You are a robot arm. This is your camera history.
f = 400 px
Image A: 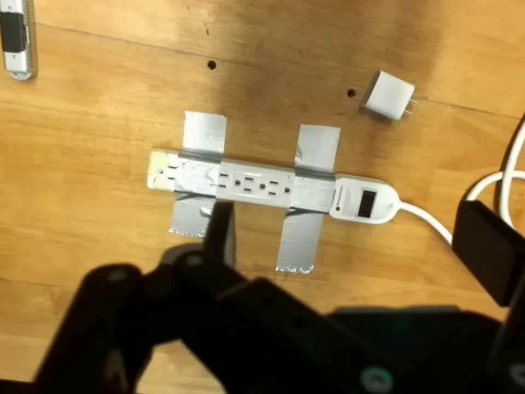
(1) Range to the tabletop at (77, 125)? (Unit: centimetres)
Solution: 46.8 cm.
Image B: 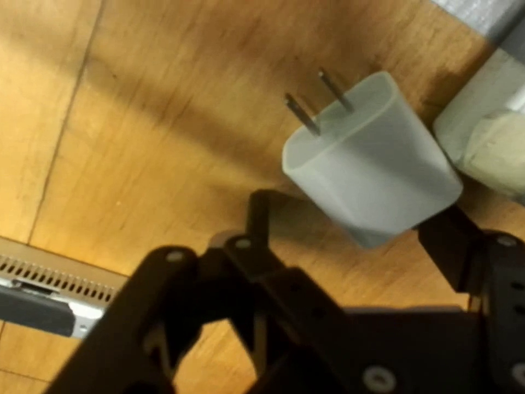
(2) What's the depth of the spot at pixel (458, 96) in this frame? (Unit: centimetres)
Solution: 12.6 cm.
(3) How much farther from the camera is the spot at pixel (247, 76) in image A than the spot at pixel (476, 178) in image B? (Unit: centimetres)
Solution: 33.1 cm.
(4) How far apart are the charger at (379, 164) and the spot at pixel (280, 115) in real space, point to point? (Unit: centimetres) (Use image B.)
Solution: 4.0 cm.
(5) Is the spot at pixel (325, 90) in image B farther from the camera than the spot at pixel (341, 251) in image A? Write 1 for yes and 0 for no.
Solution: 0
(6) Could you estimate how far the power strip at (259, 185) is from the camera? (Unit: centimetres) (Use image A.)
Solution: 45.4 cm.
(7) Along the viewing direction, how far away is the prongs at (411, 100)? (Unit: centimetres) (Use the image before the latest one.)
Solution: 45.1 cm.
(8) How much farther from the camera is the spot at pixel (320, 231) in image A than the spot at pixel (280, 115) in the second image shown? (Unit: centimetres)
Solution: 35.7 cm.
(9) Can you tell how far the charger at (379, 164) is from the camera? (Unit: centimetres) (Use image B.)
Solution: 11.9 cm.
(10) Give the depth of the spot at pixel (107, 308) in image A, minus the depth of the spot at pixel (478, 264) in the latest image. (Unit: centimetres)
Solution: -2.9 cm.
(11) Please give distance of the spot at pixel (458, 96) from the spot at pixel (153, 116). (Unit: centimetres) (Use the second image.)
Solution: 10.2 cm.
